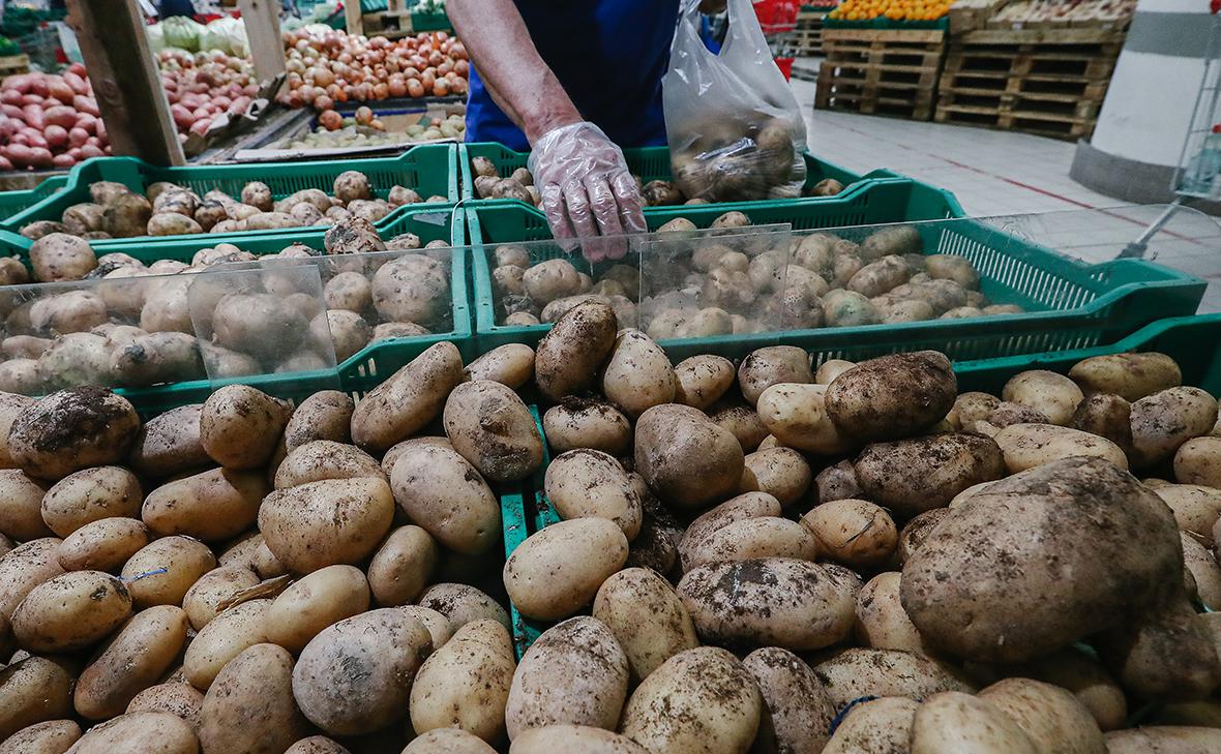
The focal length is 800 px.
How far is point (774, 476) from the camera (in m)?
0.446
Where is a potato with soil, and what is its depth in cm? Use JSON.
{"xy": [1044, 552], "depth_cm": 32.7}
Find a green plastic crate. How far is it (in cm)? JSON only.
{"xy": [796, 215], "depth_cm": 74.3}
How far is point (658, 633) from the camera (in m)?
0.357
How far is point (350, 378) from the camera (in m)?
0.516
